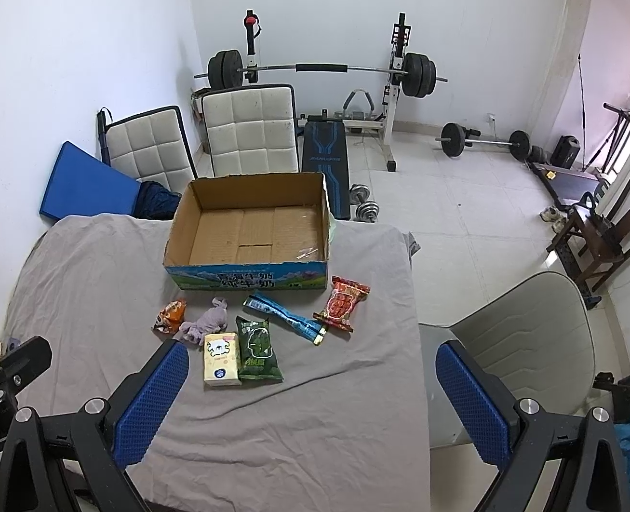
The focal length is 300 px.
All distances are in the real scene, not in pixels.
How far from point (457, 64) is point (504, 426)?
8.229 feet

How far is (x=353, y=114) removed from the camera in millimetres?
2142

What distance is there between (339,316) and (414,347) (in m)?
0.16

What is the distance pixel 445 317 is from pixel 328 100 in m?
1.75

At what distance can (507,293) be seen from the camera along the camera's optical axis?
0.66 metres

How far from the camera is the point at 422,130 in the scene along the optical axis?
7.504ft

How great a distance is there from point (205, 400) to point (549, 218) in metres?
2.39

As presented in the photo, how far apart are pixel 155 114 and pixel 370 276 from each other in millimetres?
1062

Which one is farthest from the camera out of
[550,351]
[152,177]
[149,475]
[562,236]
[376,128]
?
[376,128]

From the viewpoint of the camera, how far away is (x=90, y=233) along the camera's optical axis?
0.70 m

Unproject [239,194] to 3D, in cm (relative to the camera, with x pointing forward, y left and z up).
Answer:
(70.7, 18.7, 15.2)

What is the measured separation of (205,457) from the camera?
408 millimetres

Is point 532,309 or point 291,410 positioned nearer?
point 291,410

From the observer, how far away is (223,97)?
104.8 cm

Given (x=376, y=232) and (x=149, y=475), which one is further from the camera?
(x=376, y=232)

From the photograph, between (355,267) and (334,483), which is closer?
(334,483)

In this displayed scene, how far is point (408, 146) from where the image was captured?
219.0 centimetres

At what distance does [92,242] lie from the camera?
68.3 centimetres

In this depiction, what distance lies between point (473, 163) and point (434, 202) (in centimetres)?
72.9

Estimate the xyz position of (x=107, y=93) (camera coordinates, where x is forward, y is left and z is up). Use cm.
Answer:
(93.7, 92.8, 72.8)

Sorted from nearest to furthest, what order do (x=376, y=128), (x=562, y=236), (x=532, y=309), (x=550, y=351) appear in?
(x=550, y=351), (x=532, y=309), (x=562, y=236), (x=376, y=128)

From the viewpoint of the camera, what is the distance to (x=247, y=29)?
1.44m

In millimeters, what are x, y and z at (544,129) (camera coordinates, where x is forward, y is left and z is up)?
(2001, -2192, 1198)
